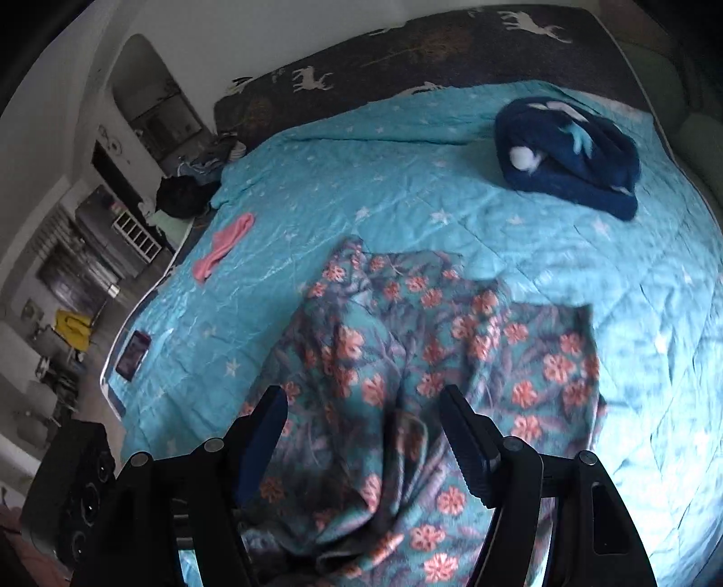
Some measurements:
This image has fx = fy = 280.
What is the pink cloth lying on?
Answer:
The light blue bed cover
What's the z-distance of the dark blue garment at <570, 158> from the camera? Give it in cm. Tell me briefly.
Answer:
20.6 cm.
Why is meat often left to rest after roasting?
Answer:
Resting helps the meat keep its juices when it is cut.
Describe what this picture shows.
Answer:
Black gripper fingers reach over a floral cloth on a bed with a light blue star-patterned cover, with a folded dark blue item, a pink cloth and a phone also on the bed.
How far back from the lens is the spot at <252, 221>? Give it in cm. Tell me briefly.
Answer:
Estimated at 54.5 cm.
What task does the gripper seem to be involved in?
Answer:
It seems to be handling or folding a floral garment on a bed.
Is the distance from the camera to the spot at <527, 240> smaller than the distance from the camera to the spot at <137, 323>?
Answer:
yes
